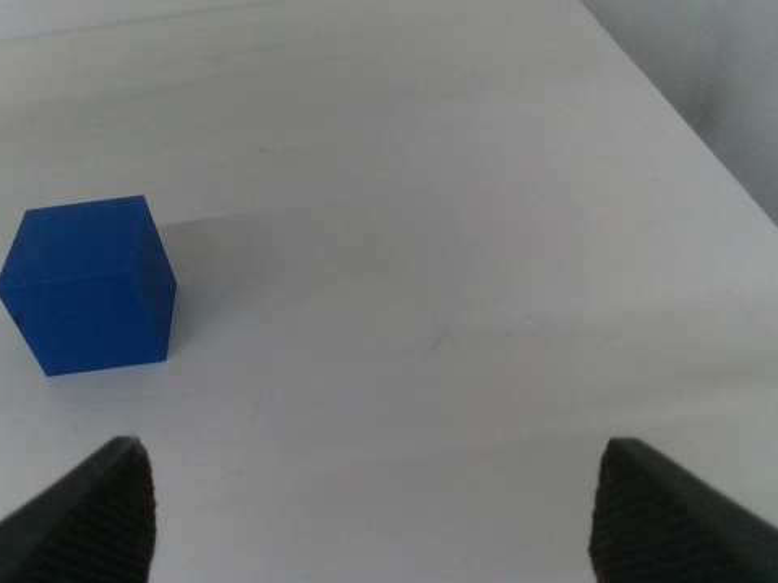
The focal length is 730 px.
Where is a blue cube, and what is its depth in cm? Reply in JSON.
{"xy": [88, 284], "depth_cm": 27.5}
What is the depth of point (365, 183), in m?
0.393
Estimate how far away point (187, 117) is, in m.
0.468
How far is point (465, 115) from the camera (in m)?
0.437
